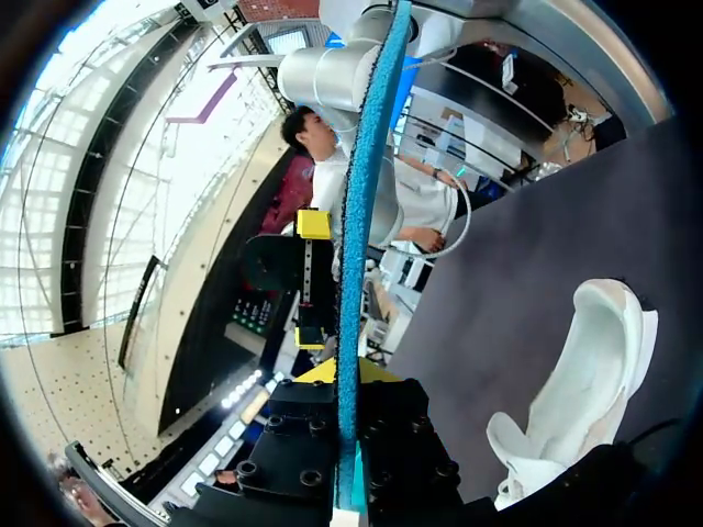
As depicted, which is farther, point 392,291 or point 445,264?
point 392,291

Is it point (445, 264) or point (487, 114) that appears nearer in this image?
point (445, 264)

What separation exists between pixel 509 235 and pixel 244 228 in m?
5.993

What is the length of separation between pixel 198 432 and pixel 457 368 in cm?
745.2

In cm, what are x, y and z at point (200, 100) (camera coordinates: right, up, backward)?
(-135.3, 153.3, -135.8)

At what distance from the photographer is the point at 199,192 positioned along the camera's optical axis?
449.7 cm

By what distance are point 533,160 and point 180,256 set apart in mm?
6695

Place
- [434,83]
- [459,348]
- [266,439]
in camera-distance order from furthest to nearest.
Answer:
1. [434,83]
2. [459,348]
3. [266,439]

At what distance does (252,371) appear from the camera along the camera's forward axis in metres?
5.377

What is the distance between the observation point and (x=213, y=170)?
448.9 cm

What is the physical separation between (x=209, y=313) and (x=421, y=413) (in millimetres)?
6427

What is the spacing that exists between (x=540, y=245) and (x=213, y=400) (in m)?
7.102

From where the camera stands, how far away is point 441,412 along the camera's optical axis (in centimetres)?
41.1

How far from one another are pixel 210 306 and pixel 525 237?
636.1 centimetres

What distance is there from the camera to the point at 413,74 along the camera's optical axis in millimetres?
1017

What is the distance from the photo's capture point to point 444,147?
2028 millimetres

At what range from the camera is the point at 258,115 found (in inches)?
173.44

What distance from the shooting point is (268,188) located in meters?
5.661

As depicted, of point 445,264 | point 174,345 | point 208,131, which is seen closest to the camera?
point 445,264

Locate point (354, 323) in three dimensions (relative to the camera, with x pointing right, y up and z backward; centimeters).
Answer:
(0.1, -1.6, -6.6)

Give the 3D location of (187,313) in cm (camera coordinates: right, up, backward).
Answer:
(-395.3, -108.4, -460.1)

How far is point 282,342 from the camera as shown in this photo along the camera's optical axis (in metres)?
5.934

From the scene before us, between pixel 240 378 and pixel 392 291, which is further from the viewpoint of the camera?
pixel 240 378
